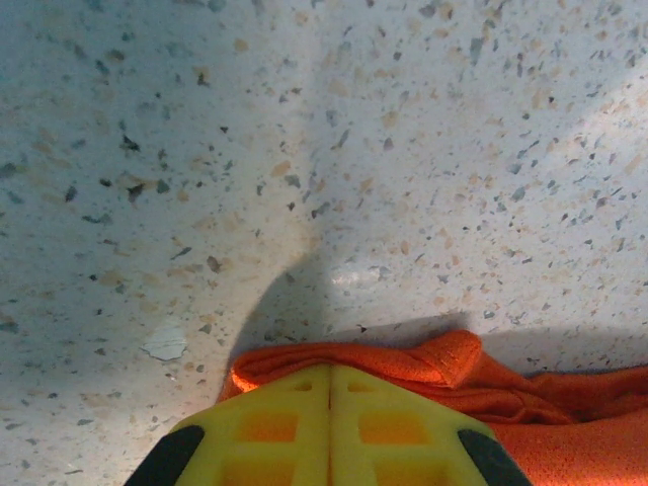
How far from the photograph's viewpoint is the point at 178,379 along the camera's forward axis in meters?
0.083

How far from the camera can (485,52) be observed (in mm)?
71

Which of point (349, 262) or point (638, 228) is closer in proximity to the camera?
point (349, 262)

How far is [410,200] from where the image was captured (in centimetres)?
8.1

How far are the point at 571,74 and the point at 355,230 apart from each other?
0.054 meters

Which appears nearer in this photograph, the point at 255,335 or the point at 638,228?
the point at 255,335

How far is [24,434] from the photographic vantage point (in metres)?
0.077

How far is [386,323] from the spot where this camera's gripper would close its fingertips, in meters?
0.020

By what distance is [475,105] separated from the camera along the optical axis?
7.5 cm

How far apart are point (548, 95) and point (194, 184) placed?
0.072 meters

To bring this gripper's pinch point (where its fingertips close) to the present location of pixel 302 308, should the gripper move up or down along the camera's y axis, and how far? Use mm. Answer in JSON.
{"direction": "up", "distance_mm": 20}

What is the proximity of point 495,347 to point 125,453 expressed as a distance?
101mm

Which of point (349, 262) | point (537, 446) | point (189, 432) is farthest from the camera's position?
point (537, 446)

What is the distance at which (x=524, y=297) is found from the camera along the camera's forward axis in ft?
0.357

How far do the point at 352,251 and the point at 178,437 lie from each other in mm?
45

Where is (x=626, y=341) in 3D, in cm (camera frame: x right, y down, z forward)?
(11.0, 3.6, 14.1)

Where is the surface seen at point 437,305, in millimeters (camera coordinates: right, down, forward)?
(28, 16, 98)

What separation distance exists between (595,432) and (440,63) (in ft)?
0.363

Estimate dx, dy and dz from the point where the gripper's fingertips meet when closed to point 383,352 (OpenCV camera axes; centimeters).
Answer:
(1.3, -0.8, 0.0)

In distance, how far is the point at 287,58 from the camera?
0.199 feet

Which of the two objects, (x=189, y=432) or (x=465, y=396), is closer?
(x=189, y=432)

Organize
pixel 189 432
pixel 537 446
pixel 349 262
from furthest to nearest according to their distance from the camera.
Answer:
pixel 537 446 > pixel 349 262 > pixel 189 432

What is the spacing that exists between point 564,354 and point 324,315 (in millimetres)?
94

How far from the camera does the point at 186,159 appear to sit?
0.063 metres

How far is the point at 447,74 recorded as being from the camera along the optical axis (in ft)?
0.231

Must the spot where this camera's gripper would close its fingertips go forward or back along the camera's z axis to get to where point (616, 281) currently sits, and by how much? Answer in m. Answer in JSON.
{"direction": "forward", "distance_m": 0.028}

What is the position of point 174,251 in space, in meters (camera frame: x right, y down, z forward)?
(-0.026, 0.002, 0.069)
